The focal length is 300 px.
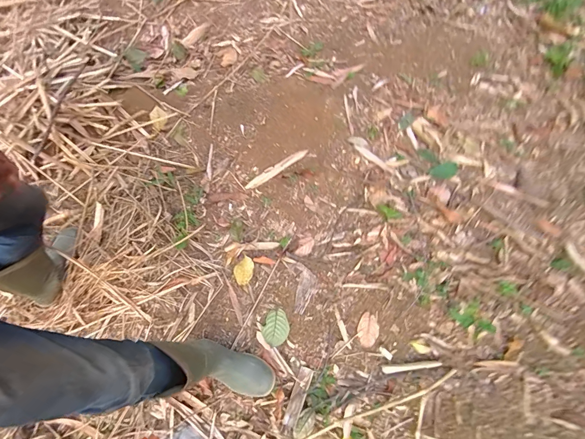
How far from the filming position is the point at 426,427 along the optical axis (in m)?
0.762

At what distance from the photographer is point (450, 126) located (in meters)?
1.102

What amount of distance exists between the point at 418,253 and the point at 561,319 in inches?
16.66

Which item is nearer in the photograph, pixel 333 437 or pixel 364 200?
pixel 333 437

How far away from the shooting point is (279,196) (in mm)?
1059

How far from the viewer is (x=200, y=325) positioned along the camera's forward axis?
909mm

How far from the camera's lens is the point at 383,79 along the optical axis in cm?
126.4

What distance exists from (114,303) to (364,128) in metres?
1.038

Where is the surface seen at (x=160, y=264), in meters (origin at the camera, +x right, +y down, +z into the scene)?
(-0.426, 0.146, 0.969)

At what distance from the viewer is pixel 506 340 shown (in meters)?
0.847

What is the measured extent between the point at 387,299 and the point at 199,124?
952 millimetres

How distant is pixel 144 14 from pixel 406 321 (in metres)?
1.857

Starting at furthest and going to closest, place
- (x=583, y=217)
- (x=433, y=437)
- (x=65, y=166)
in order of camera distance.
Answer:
(x=65, y=166) → (x=583, y=217) → (x=433, y=437)

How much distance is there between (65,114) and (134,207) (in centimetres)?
47.8

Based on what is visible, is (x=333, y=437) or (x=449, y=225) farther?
(x=449, y=225)

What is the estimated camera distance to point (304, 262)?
0.967 metres

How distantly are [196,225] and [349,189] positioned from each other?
52.7cm

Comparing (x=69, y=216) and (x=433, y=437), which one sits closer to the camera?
(x=433, y=437)

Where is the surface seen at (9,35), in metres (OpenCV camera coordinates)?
(-1.345, -0.872, 1.425)

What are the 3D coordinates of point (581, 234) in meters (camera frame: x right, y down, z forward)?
(0.897, 0.048, 0.933)

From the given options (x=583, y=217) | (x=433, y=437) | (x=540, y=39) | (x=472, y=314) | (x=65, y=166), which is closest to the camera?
(x=433, y=437)

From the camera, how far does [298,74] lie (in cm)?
130.7

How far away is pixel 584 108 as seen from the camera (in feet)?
3.595
